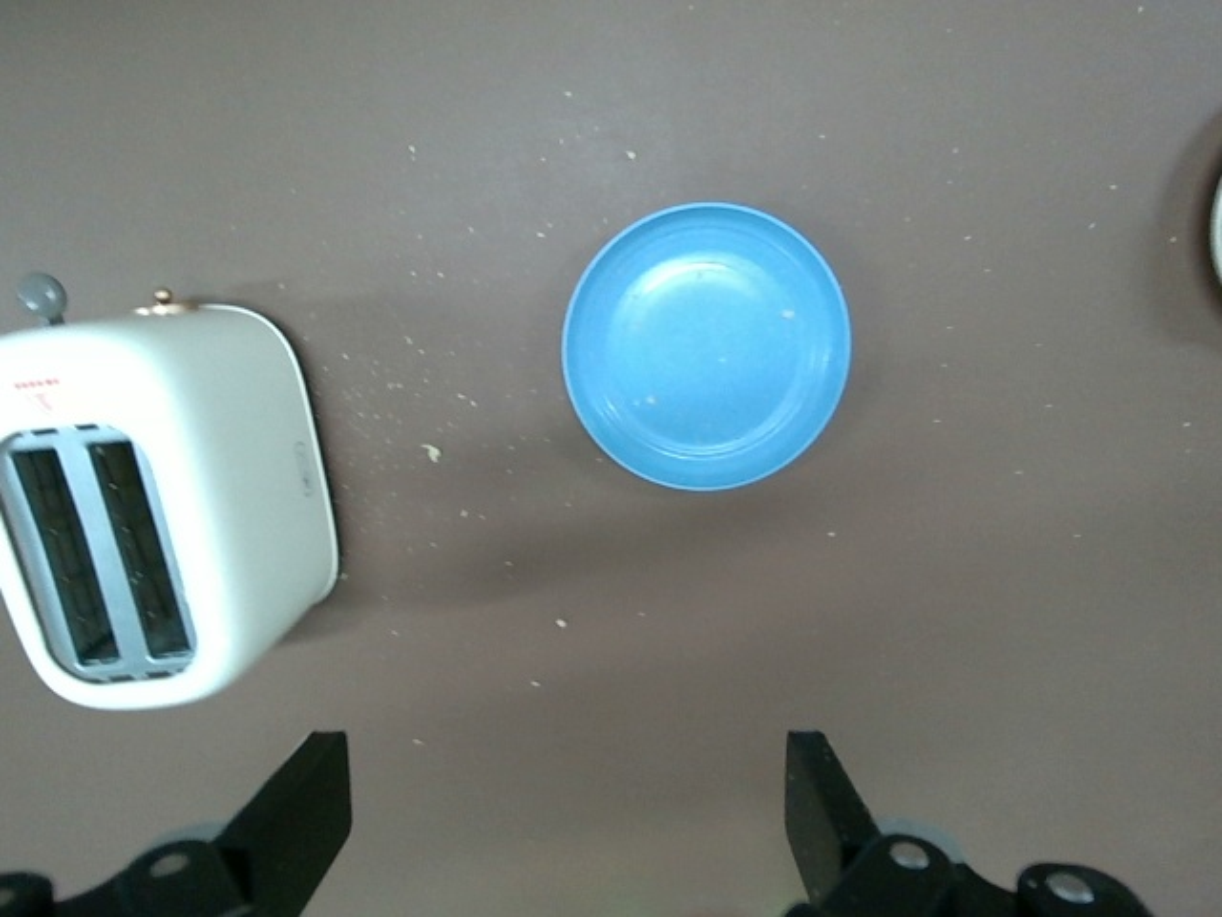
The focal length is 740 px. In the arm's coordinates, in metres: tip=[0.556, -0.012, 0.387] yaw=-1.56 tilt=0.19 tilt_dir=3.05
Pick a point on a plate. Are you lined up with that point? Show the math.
Plate: at (707, 348)
Going straight down, the gripper lands at: (613, 403)
Error right in the image ≈ 0.068 m
Error up in the image ≈ 0.038 m
Image right, in the arm's axes = (cos(yaw), sin(yaw)) = (cos(-1.56), sin(-1.56)) = (0.011, -1.000)
Image up, in the arm's axes = (-sin(yaw), cos(yaw)) = (1.000, 0.011)
Move = error right × image right + error up × image up = 0.068 × (0.011, -1.000) + 0.038 × (1.000, 0.011) = (0.039, -0.068) m
New position = tip + move = (0.556, -0.012) + (0.039, -0.068) = (0.595, -0.080) m
Length of the move = √(0.039² + (-0.068)²) = 0.078 m
Lined up (within 0.02 m)? 0.078 ≥ 0.02, so no
